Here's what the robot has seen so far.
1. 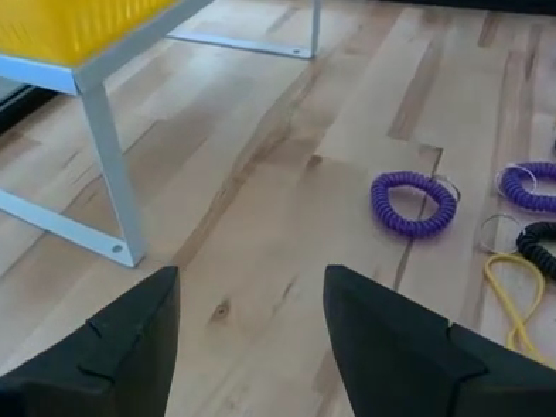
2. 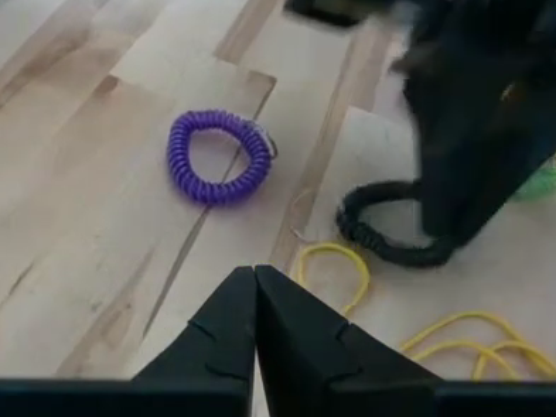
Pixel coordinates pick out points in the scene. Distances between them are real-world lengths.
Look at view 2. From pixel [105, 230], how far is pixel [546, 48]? 18.0 cm
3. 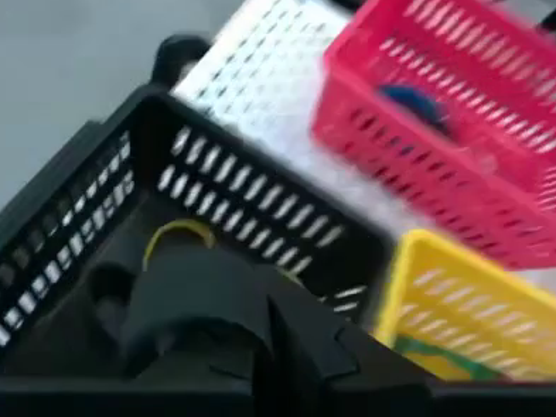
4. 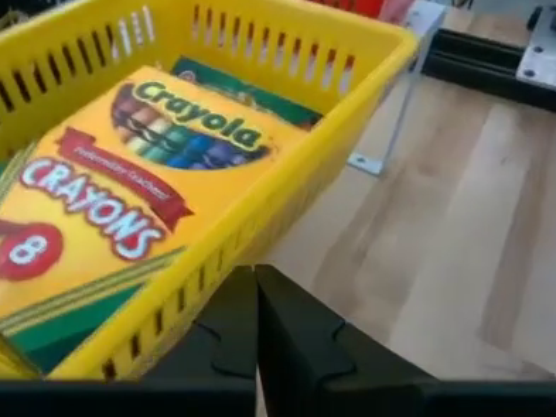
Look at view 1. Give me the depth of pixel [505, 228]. 30.5 cm
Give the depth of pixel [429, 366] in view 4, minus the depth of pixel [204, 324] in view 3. 21.1 cm
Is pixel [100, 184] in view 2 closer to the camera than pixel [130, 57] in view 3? Yep
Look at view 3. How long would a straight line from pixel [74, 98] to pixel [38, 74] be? 12.6 cm
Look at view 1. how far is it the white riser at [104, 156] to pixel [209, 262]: 9.8 cm
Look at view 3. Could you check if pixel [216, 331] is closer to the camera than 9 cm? Yep
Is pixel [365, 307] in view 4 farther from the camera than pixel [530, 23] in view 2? Yep
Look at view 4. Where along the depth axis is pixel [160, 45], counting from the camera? 19.3 cm
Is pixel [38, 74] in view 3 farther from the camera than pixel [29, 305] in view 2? Yep
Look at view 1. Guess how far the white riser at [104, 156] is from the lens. 22.1 cm
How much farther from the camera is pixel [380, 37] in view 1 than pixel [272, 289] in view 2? 41.9 cm
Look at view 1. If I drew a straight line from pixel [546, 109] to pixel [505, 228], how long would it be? 15.3 cm
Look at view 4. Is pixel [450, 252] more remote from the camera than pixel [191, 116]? Yep
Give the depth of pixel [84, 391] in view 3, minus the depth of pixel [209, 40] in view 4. -15.6 cm
